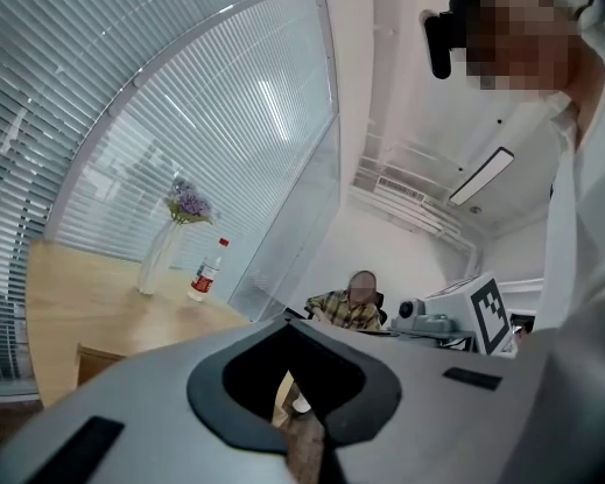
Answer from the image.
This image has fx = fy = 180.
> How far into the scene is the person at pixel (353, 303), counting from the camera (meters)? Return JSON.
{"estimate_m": 1.28}
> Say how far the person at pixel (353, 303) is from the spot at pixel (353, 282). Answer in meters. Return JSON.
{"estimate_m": 0.16}
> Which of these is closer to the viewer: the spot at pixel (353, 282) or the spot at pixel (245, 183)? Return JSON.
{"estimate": "spot at pixel (245, 183)"}
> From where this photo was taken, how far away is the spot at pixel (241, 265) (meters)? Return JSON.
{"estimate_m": 1.19}
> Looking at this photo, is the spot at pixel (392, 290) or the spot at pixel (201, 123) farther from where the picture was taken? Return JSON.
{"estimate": "spot at pixel (392, 290)"}
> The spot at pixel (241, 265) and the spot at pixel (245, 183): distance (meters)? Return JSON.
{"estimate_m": 0.59}
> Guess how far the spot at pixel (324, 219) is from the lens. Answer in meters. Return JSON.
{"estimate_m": 2.86}
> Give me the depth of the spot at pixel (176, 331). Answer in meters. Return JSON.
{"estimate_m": 0.32}
